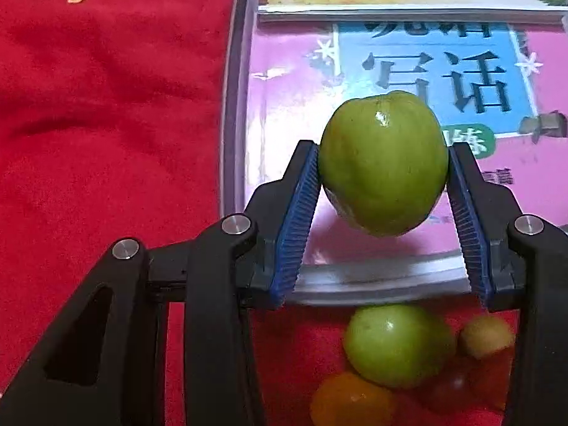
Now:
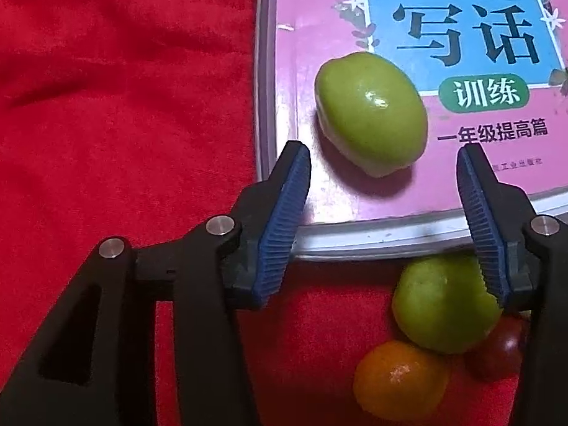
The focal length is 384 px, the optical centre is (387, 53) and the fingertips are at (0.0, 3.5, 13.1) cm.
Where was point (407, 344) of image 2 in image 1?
[358, 378]
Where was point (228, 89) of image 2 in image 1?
[204, 135]
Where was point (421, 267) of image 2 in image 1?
[368, 314]
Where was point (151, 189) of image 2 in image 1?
[136, 219]
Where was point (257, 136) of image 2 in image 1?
[223, 181]
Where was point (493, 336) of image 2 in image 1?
[442, 374]
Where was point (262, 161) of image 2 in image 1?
[226, 203]
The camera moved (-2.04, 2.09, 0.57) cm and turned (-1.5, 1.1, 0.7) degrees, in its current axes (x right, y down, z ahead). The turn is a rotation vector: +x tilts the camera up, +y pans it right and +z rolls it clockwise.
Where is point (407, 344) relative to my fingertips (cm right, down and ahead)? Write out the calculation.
Match in image 1: (358, 378)
Lens distortion: too large to triangulate
Estimated depth ≈ 11.9 cm
Right of the camera ≈ 0.8 cm
Down from the camera ≈ 11.5 cm
From the fingertips = (right, down, depth) - fingertips = (0.8, 11.5, 11.9) - (0.0, 3.5, 13.1) = (0.8, 8.0, -1.2) cm
Is that point where the fingertips would close? no
